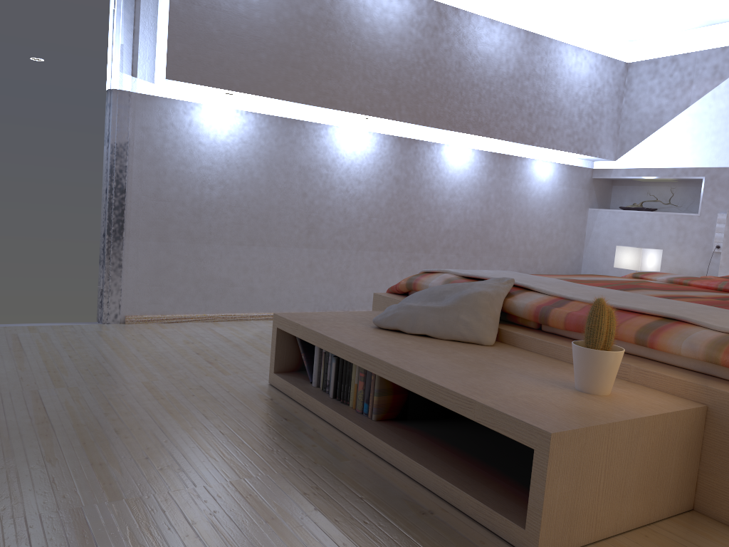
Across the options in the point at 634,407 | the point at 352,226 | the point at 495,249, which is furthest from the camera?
the point at 495,249

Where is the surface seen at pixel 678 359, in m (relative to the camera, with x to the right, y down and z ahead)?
(0.98, 0.27, 1.97)

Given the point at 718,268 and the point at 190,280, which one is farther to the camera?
the point at 718,268

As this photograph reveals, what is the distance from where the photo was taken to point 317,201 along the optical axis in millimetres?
4219

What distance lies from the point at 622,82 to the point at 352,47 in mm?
2710

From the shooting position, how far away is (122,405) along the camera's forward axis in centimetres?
226

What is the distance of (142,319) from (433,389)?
7.96 feet

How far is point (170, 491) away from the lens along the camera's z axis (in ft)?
5.37

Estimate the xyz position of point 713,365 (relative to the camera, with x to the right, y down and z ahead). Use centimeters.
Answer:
(104, 27, 188)

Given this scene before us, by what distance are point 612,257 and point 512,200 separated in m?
1.09

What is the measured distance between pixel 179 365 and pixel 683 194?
173 inches

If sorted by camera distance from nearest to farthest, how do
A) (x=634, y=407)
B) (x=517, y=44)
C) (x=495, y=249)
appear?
(x=634, y=407) < (x=517, y=44) < (x=495, y=249)

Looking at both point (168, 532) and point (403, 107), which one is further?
point (403, 107)

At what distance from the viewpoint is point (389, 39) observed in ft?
13.5

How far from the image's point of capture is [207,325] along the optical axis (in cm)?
380

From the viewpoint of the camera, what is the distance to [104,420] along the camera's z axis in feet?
6.90

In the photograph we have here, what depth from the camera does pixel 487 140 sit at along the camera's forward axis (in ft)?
15.9

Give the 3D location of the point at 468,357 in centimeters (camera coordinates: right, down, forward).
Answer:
(35, 28, 211)

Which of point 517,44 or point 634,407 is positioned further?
point 517,44

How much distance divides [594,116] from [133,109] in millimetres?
3672

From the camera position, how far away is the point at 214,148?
3.80 m

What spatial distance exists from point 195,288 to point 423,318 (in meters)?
1.90

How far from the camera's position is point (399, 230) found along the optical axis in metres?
4.61
